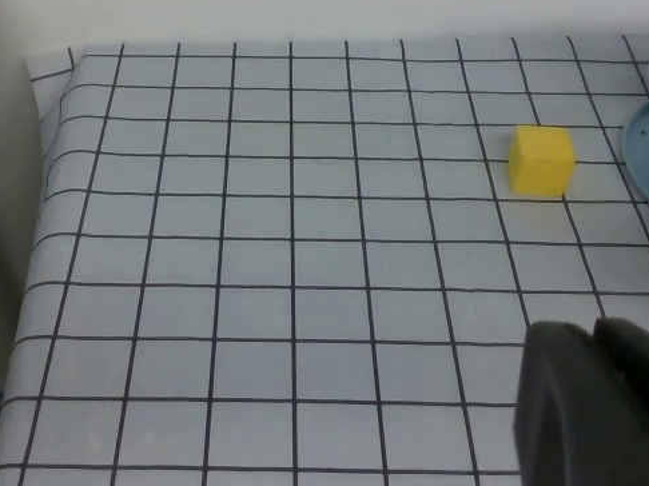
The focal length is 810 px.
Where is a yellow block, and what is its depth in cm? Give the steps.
Position in the image: (542, 159)
Opposite edges: (539, 194), (543, 127)
Size in pixels = √((543 - 539)² + (194 - 127)²) = 67 px
Actual size ≈ 5.0 cm
Distance = focal length · actual size / size in pixels = 810 · 5.0 / 67 = 60.4 cm
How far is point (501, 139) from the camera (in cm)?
66.7
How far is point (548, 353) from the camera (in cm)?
10.5
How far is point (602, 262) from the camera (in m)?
0.57
